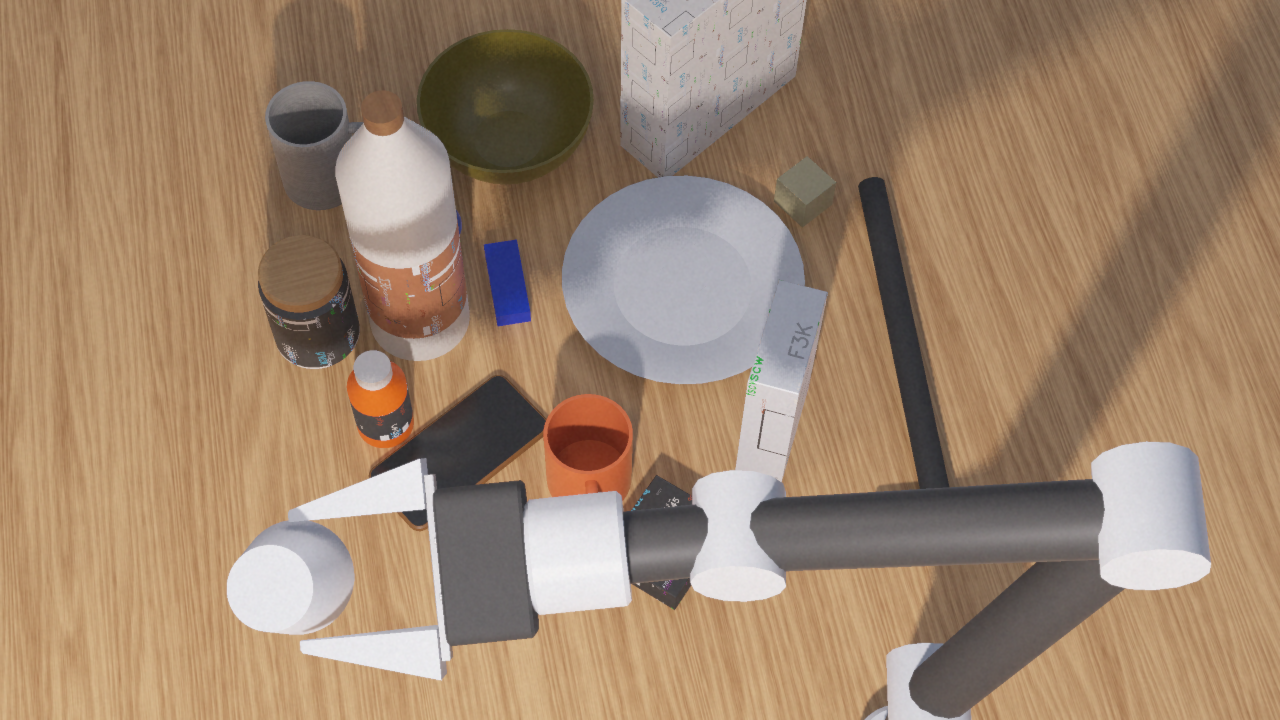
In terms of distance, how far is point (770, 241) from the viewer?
65.03 inches

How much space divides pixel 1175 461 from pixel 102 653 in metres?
0.88

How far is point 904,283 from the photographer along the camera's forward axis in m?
1.62

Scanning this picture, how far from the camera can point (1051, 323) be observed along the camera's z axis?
1631 mm

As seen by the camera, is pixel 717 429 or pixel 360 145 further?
pixel 717 429

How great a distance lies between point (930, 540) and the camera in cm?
105.2

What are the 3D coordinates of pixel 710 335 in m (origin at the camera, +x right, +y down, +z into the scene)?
(0.062, -0.022, 1.616)

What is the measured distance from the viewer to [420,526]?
1521 millimetres

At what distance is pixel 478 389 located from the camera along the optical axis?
62.29 inches

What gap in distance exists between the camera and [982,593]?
4.949 feet

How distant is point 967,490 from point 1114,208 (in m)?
0.72

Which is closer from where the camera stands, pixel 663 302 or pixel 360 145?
pixel 360 145

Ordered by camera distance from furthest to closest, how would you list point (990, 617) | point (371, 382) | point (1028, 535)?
point (371, 382)
point (990, 617)
point (1028, 535)

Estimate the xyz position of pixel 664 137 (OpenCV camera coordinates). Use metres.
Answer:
(0.022, -0.198, 1.635)

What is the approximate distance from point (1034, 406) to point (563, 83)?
522 mm

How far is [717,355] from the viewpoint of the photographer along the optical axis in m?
1.60

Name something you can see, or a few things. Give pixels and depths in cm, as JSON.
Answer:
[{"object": "cup", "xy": [291, 579], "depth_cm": 109.9}, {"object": "jar", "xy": [308, 301], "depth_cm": 150.2}]

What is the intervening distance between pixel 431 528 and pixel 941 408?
602mm
